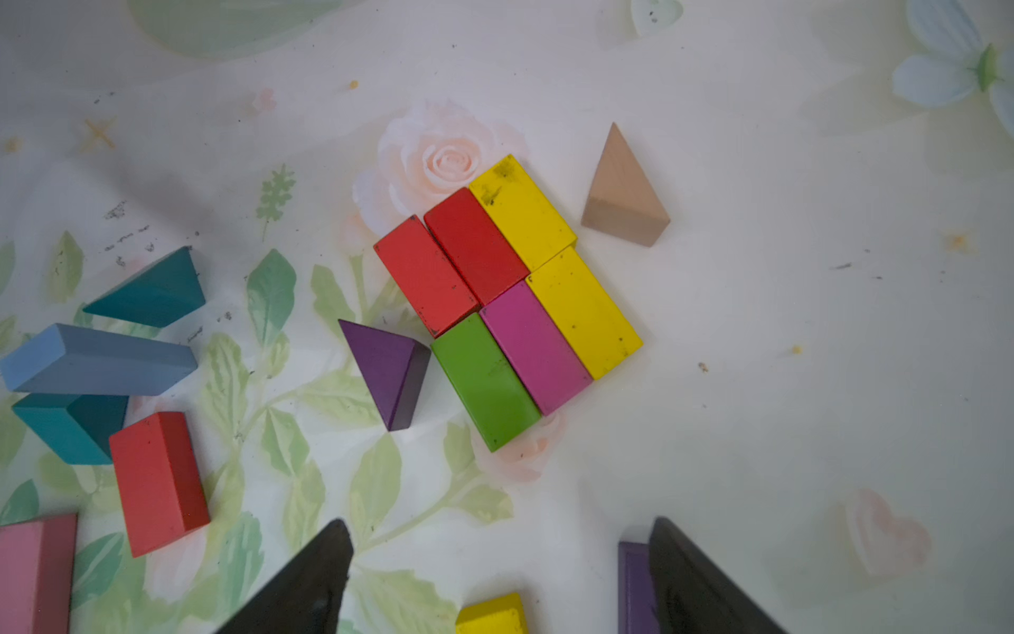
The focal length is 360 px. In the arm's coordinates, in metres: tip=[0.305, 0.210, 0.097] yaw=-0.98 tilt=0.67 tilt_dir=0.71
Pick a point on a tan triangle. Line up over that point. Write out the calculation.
Tan triangle: at (625, 210)
Where the gripper would land: (515, 475)
Offset right in the image ≈ 0.054 m
Offset up in the image ≈ 0.120 m
Image right, in the arm's axes = (cos(yaw), sin(yaw)) = (cos(-0.98), sin(-0.98)) = (0.557, -0.830)
Image up, in the arm's axes = (-sin(yaw), cos(yaw)) = (0.830, 0.557)
Move = offset right × image right + offset up × image up = 0.054 × (0.557, -0.830) + 0.120 × (0.830, 0.557) = (0.130, 0.022) m
Goal = tip + move = (0.305, 0.210) + (0.130, 0.022) = (0.435, 0.232) m
Distance to move = √(0.130² + 0.022²) = 0.132 m
Already lined up (within 0.02 m)? 0.132 ≥ 0.02, so no
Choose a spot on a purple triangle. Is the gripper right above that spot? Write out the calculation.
Purple triangle: at (392, 357)
Where the gripper would land: (515, 475)
Offset right in the image ≈ -0.056 m
Offset up in the image ≈ 0.052 m
Image right, in the arm's axes = (cos(yaw), sin(yaw)) = (cos(-0.98), sin(-0.98)) = (0.557, -0.830)
Image up, in the arm's axes = (-sin(yaw), cos(yaw)) = (0.830, 0.557)
Move = offset right × image right + offset up × image up = -0.056 × (0.557, -0.830) + 0.052 × (0.830, 0.557) = (0.012, 0.075) m
Goal = tip + move = (0.305, 0.210) + (0.012, 0.075) = (0.317, 0.285) m
Distance to move = √(0.012² + 0.075²) = 0.076 m
Lined up (within 0.02 m)? 0.076 ≥ 0.02, so no
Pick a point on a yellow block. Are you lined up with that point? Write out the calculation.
Yellow block: at (529, 223)
Where the gripper would land: (515, 475)
Offset right in the image ≈ 0.008 m
Offset up in the image ≈ 0.120 m
Image right, in the arm's axes = (cos(yaw), sin(yaw)) = (cos(-0.98), sin(-0.98)) = (0.557, -0.830)
Image up, in the arm's axes = (-sin(yaw), cos(yaw)) = (0.830, 0.557)
Move = offset right × image right + offset up × image up = 0.008 × (0.557, -0.830) + 0.120 × (0.830, 0.557) = (0.104, 0.060) m
Goal = tip + move = (0.305, 0.210) + (0.104, 0.060) = (0.409, 0.270) m
Distance to move = √(0.104² + 0.060²) = 0.120 m
Lined up (within 0.02 m)? 0.120 ≥ 0.02, so no
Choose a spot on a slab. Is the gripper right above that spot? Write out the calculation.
Slab: at (142, 368)
Where the gripper would land: (515, 475)
Offset right in the image ≈ -0.191 m
Offset up in the image ≈ 0.047 m
Image right, in the arm's axes = (cos(yaw), sin(yaw)) = (cos(-0.98), sin(-0.98)) = (0.557, -0.830)
Image up, in the arm's axes = (-sin(yaw), cos(yaw)) = (0.830, 0.557)
Move = offset right × image right + offset up × image up = -0.191 × (0.557, -0.830) + 0.047 × (0.830, 0.557) = (-0.067, 0.185) m
Goal = tip + move = (0.305, 0.210) + (-0.067, 0.185) = (0.238, 0.395) m
Distance to move = √((-0.067)² + 0.185²) = 0.197 m
Lined up (within 0.02 m)? 0.197 ≥ 0.02, so no
